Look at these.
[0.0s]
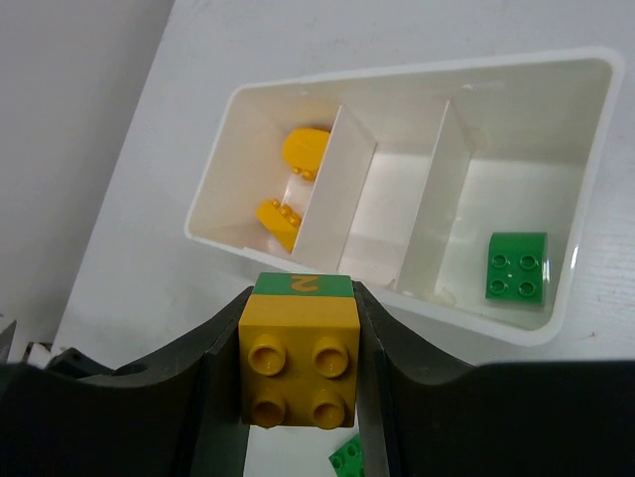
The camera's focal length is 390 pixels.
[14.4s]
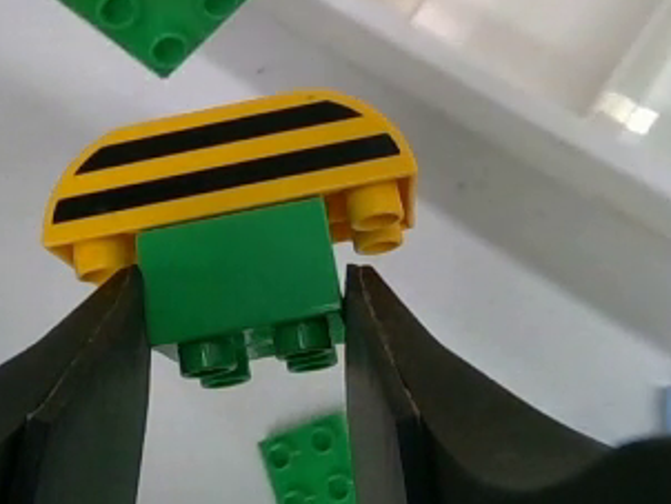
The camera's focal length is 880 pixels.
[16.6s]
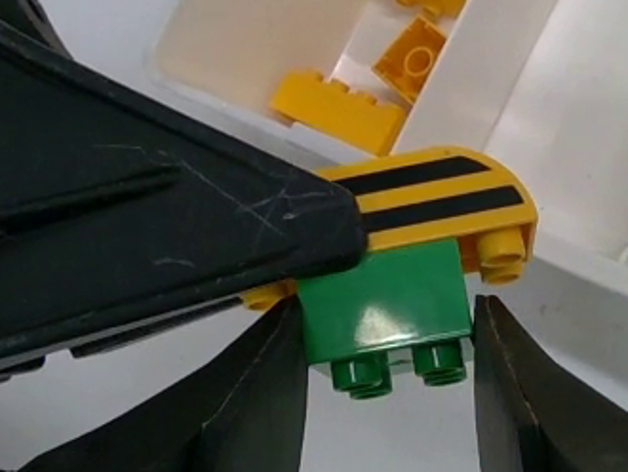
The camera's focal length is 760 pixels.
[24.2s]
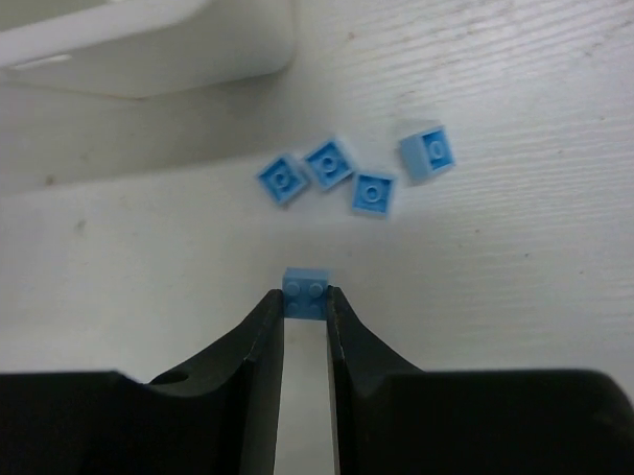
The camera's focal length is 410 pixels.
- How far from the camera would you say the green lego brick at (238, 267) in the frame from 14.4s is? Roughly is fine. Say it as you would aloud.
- Fourteen centimetres.
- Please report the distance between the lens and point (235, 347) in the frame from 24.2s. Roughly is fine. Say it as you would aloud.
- Nine centimetres.
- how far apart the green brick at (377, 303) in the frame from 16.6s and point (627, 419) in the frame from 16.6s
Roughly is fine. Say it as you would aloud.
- Six centimetres.
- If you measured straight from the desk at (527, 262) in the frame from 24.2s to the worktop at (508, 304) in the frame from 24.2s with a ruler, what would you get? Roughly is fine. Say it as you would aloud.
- Two centimetres.
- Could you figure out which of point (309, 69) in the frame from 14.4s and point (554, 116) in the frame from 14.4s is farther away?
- Point (309, 69) in the frame from 14.4s.
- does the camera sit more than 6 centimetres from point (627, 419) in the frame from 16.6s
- Yes.
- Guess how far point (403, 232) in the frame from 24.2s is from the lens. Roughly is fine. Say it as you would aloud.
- Seventeen centimetres.
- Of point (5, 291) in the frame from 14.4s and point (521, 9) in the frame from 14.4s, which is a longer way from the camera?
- Point (5, 291) in the frame from 14.4s.
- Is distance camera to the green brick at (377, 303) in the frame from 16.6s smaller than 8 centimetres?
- No.
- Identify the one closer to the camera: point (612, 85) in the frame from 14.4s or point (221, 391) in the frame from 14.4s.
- Point (612, 85) in the frame from 14.4s.
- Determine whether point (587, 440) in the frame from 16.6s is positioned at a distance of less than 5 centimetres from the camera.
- No.
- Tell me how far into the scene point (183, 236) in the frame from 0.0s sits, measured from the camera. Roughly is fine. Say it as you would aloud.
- Forty-nine centimetres.
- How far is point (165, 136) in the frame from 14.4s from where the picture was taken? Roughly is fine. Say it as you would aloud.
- Fourteen centimetres.
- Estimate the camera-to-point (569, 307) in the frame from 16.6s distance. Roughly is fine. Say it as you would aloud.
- Twenty-eight centimetres.
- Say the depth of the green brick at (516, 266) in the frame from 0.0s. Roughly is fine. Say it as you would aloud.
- Twenty-four centimetres.
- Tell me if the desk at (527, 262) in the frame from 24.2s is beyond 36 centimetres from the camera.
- No.
